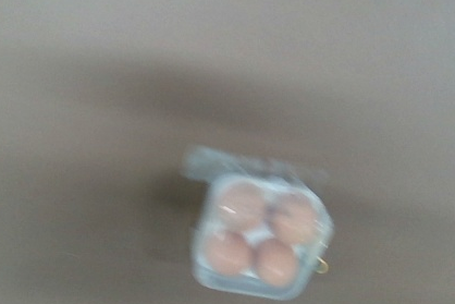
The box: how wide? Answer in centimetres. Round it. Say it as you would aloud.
Eleven centimetres.
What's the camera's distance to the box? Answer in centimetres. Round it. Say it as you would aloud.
Thirty-nine centimetres.
